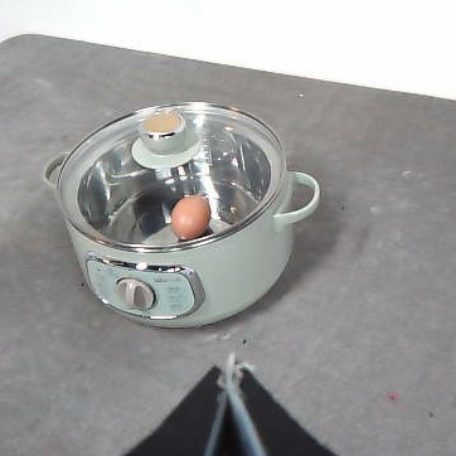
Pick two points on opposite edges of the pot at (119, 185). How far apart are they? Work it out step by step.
Physical size ≈ 22.7 cm
Edges: (77, 256), (288, 171)
Size in pixels = √((288 - 77)² + (256 - 171)²) = 227 px
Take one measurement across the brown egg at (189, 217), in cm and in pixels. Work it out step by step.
Physical size ≈ 4.2 cm
Edges: (171, 217), (209, 217)
Size in pixels = 209 - 171 = 38 px
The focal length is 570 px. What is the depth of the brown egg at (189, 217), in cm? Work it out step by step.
Distance = focal length × physical size / size in pixels = 570 × 4.2 / 38 = 63.0 cm
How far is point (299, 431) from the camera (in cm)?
9.6
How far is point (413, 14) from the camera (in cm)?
80.6
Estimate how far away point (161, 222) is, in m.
0.69
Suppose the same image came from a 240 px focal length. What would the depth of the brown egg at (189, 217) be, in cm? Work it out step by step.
Distance = focal length × physical size / size in pixels = 240 × 4.2 / 38 = 26.5 cm
